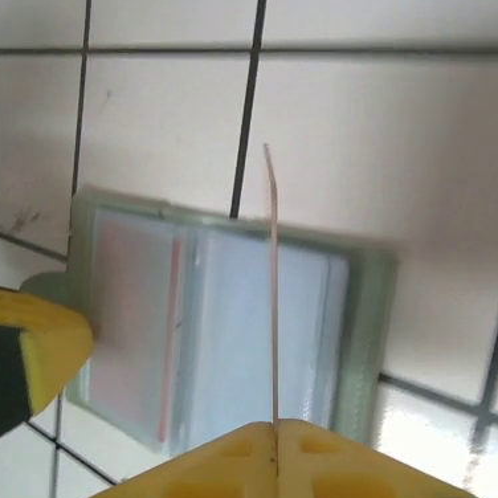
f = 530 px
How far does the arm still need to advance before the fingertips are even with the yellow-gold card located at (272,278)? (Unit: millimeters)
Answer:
91
